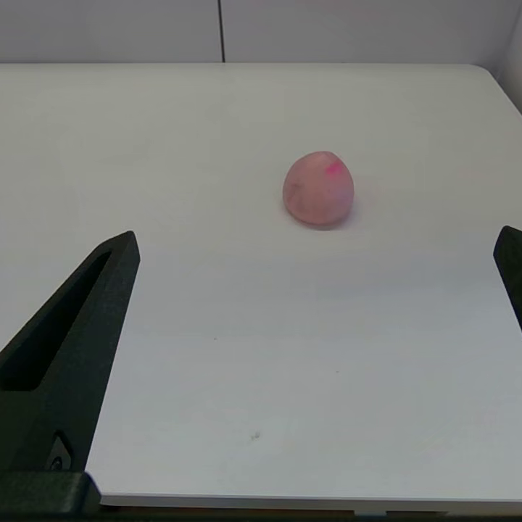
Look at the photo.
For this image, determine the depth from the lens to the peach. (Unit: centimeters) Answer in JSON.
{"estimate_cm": 37.2}
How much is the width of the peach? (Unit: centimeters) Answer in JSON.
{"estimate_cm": 6.0}
